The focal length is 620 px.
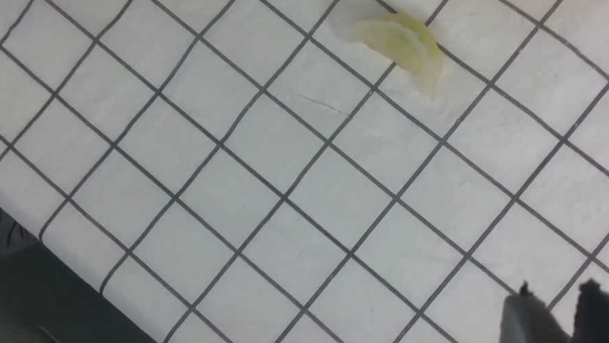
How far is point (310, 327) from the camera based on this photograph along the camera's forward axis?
336 millimetres

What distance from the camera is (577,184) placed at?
12.81 inches

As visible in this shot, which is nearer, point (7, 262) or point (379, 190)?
point (379, 190)

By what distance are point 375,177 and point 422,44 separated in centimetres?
7.5

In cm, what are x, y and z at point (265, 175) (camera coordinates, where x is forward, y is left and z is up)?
(35.1, 2.2, -0.2)

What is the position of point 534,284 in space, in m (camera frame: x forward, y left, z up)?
(0.322, -0.121, -0.059)

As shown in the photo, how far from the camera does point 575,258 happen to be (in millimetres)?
321

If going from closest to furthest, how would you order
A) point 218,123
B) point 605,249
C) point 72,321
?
point 605,249
point 218,123
point 72,321

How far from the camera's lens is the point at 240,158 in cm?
35.5

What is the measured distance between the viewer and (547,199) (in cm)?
32.7

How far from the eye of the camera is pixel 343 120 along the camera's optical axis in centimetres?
34.8

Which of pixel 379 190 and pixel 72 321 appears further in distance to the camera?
pixel 72 321

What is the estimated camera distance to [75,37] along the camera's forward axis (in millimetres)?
381

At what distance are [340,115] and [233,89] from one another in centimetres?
6.5

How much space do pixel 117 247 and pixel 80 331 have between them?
0.215 metres

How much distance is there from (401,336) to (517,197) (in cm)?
9.7

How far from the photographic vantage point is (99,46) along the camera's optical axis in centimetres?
37.8

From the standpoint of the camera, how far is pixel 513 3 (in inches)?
13.48

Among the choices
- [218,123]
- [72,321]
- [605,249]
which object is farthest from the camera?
[72,321]

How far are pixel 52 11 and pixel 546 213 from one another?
1.024ft

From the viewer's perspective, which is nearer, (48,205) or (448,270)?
(448,270)

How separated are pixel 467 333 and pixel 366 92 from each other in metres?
0.141

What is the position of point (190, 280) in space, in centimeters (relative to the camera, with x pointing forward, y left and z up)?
(35.0, 6.5, -6.2)
